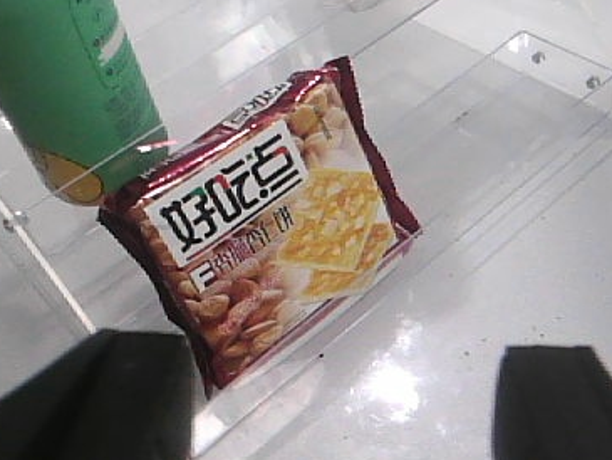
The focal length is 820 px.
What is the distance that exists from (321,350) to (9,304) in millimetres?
204

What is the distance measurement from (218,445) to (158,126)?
0.539 feet

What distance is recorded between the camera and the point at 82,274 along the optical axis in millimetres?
530

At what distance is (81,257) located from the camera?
1.772 ft

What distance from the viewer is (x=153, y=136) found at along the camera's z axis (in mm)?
401

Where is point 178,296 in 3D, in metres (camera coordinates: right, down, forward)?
(-0.061, 0.031, 0.397)

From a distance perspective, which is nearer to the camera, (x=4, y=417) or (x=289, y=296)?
(x=4, y=417)

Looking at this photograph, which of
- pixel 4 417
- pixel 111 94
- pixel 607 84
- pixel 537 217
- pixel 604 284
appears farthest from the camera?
pixel 607 84

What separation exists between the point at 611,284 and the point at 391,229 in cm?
12.4

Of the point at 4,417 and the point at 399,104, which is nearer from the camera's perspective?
the point at 4,417

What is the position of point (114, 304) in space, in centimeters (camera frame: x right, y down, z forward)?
(-11.5, 4.5, 50.8)

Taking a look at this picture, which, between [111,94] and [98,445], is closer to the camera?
[98,445]

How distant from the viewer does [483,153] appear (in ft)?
1.741

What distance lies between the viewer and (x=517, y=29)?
611 millimetres

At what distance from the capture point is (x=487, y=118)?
553 mm

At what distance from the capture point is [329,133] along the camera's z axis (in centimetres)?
41.3

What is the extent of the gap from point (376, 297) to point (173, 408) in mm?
373

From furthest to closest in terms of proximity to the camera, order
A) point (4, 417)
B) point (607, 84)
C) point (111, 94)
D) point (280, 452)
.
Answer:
point (607, 84) → point (280, 452) → point (111, 94) → point (4, 417)

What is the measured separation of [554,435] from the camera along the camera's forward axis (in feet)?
0.298

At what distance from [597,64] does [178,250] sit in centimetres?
33.7

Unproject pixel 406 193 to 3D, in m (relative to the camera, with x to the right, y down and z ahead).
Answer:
(0.064, -0.023, 0.520)

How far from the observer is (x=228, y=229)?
39.5 centimetres

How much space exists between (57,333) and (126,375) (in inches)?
16.48
